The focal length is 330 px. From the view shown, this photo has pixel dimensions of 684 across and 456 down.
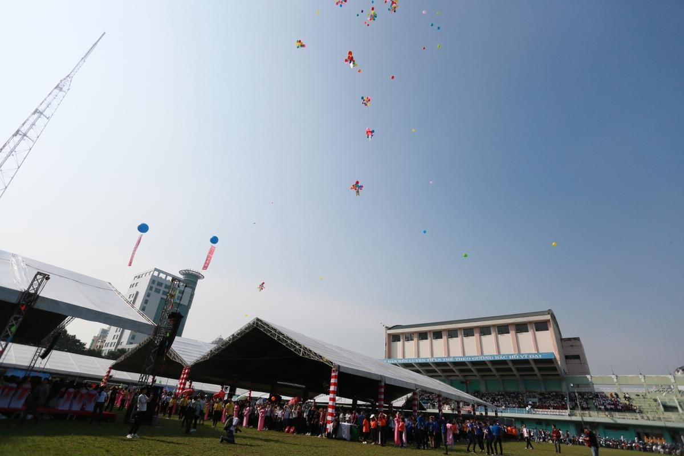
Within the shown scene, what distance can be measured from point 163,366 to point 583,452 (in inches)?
1305

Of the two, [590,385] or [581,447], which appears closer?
[581,447]

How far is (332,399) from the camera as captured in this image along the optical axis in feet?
57.6

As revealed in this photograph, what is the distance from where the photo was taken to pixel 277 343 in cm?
2394

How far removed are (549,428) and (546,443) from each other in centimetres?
745

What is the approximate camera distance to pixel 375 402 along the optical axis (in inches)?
1455

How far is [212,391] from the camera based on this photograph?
39.1 meters

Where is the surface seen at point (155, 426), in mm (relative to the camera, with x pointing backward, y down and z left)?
(-14672, 8769, 8216)

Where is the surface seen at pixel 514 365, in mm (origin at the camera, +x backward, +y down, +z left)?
(-46844, 19402, -24302)

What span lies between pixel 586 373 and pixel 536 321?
14.5 meters

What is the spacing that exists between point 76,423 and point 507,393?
51.9 m

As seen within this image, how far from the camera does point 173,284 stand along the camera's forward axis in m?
15.8

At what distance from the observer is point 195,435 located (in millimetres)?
13203

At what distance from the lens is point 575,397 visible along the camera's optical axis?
43188mm

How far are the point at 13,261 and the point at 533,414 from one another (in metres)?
49.0

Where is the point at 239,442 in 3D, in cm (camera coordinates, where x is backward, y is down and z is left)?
(-1219, 787, 375)

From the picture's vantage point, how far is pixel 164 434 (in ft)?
41.0

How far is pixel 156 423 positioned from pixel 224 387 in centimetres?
1939

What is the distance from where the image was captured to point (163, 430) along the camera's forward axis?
1379 cm

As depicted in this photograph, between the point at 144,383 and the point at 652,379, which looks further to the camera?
the point at 652,379

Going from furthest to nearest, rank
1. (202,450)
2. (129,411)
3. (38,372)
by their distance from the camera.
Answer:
(38,372)
(129,411)
(202,450)

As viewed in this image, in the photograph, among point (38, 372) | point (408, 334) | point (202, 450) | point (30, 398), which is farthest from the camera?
point (408, 334)

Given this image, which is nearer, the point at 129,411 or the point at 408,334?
the point at 129,411
